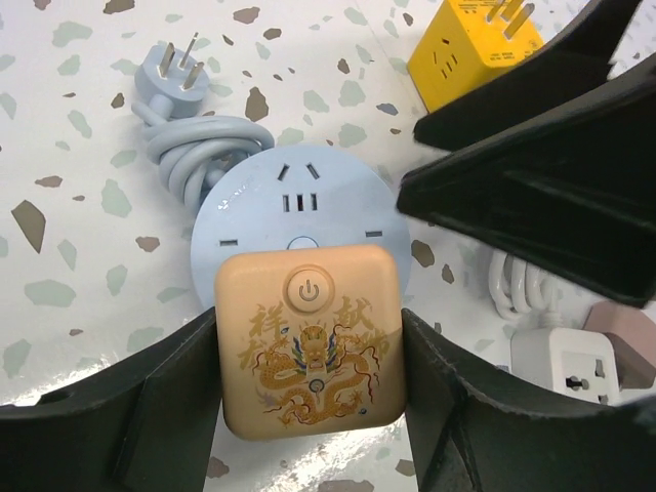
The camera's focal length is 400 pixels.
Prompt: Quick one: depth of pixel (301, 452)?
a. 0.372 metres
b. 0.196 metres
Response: b. 0.196 metres

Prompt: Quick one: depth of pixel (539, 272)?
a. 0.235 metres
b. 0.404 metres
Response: a. 0.235 metres

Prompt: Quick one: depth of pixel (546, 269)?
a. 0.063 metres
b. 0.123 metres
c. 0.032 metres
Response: b. 0.123 metres

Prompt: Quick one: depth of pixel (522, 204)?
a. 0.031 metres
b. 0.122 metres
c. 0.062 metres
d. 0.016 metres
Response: b. 0.122 metres

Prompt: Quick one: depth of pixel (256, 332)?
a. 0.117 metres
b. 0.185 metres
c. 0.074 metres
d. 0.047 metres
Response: a. 0.117 metres

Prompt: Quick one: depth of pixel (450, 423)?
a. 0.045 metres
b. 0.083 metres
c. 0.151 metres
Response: b. 0.083 metres

